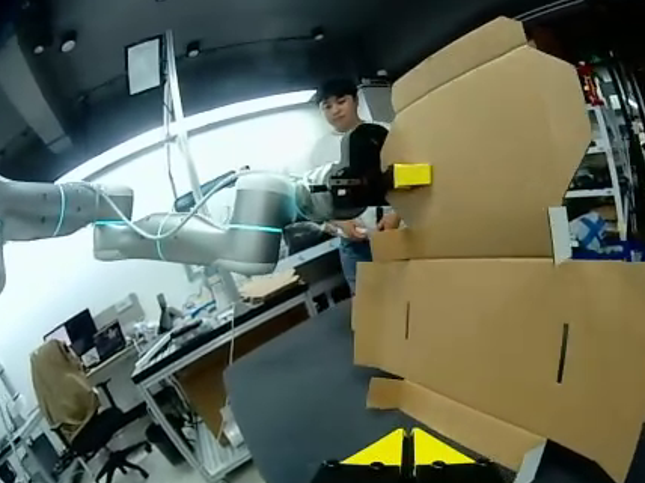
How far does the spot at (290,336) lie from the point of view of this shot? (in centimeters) 74.3
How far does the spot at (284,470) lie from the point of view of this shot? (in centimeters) 28.5
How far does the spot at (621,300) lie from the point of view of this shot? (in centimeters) 11.6
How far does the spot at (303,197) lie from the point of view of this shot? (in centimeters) 52.8
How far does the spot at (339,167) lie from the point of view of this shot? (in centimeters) 40.5
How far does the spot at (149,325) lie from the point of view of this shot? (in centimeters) 242.0
